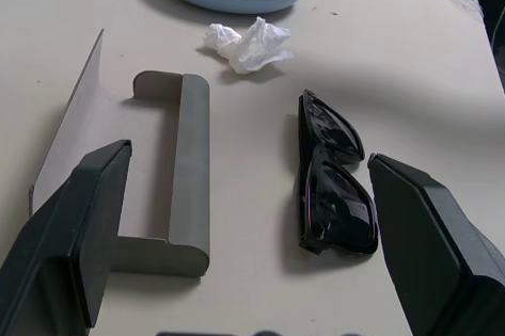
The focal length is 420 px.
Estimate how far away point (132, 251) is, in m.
0.201
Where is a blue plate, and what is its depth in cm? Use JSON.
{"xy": [229, 4], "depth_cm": 44.9}
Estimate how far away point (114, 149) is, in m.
0.115
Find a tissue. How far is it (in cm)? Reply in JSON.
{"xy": [250, 50], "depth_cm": 36.3}
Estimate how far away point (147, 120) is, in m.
0.308
